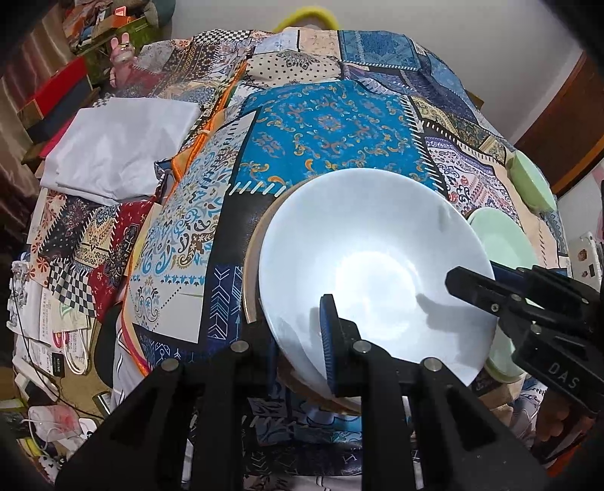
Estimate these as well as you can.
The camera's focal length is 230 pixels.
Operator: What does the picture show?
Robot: A black gripper is at a big white bowl above a patchwork-patterned cloth, with pale green dishes to the right.
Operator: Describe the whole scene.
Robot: A surface covered with a colourful patchwork-patterned cloth holds a large white bowl, a tan dish partly hidden behind it and some pale green dishes on the right. A black gripper reaches in from the bottom and right, with one jaw over the white bowl. On the left are a folded white sheet-like item and assorted clutter, and a plain pale wall is behind.
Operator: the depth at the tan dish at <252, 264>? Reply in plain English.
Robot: The distance from the camera to the tan dish at <252, 264> is 4.3 in.
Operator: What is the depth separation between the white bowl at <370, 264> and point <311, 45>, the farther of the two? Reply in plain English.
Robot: Point <311, 45> is farther from the camera than the white bowl at <370, 264> by 14.4 in.
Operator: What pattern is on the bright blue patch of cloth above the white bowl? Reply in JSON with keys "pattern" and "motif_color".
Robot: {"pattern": "floral", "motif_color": "orange"}
